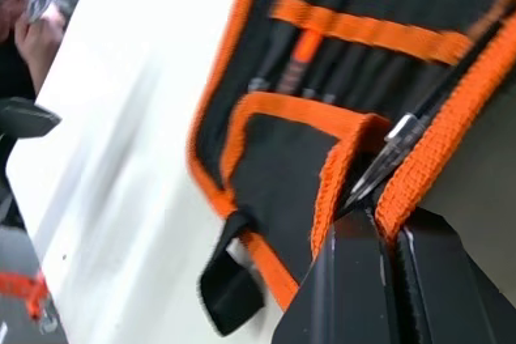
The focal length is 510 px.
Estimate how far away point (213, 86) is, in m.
0.255
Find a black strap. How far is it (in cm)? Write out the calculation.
Position in the image: (231, 296)
Endpoints: (223, 227), (235, 328)
Apparent size = √((235 - 223)² + (328 - 227)²) = 102 px
True size ≈ 4.0 cm
Depth = focal length · true size / apparent size = 510 · 4.0 / 102 = 20.0 cm
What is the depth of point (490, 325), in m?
0.063
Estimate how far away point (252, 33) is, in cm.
23.5
